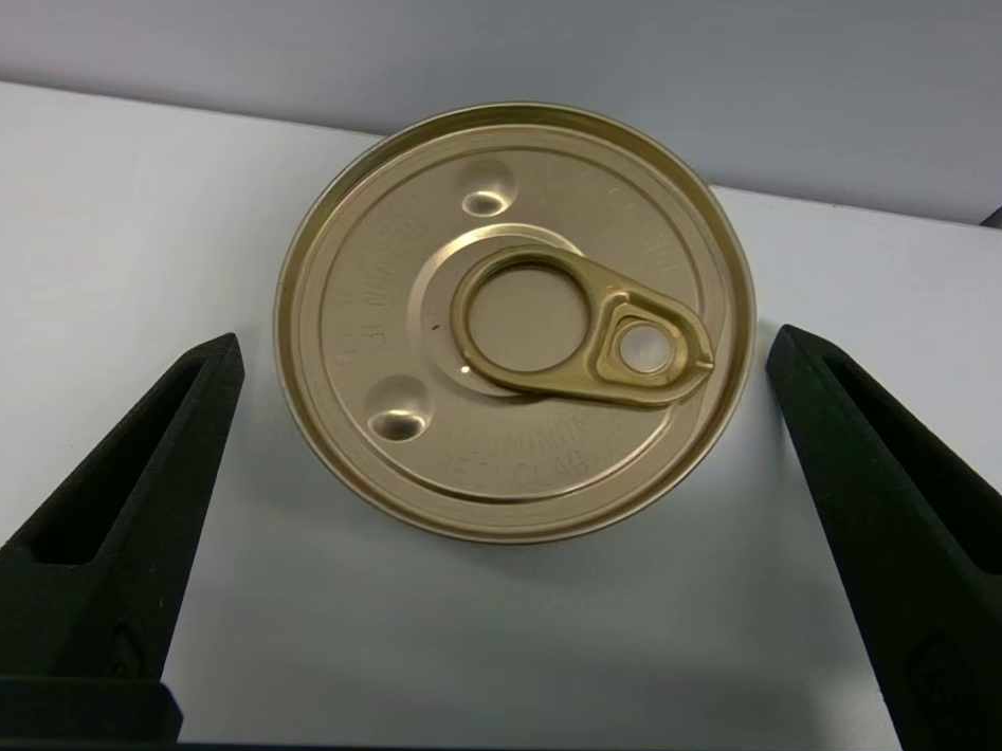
Let me know whether the can at <514, 377> exceeds 20cm in width. (Y/N)
Answer: N
What's the distance to the can at <514, 377> from the camera position? Round it. Tell me briefly.
Answer: The depth is 10cm.
